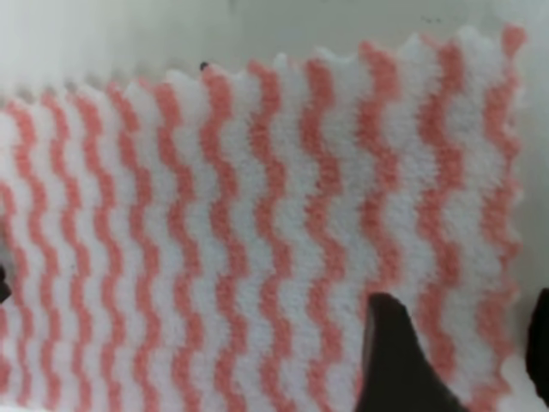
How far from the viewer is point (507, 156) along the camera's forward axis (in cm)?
11.7

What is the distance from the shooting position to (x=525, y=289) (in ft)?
0.395

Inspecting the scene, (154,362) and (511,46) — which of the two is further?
(154,362)

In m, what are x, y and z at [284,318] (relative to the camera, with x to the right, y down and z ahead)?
(0.005, 0.027, 0.145)

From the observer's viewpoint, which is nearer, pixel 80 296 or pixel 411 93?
pixel 411 93

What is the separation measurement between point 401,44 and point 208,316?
0.091 metres

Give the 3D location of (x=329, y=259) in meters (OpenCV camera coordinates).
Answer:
(0.017, 0.010, 0.137)

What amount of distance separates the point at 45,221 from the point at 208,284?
6.5 centimetres

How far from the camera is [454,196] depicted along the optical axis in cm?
12.2

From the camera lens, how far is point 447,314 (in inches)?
5.02

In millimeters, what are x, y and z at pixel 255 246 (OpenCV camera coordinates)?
(-3, 7, 146)

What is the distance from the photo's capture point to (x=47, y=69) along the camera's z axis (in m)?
0.169

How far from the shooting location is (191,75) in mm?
147

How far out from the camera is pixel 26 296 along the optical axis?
0.187 meters

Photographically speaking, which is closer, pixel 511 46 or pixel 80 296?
pixel 511 46

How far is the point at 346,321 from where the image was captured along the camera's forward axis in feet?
0.451

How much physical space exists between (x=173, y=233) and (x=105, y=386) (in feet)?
0.201

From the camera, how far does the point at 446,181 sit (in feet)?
0.401

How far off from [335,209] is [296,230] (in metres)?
0.013

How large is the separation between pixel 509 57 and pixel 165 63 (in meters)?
0.090

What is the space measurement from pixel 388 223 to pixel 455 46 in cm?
4.3
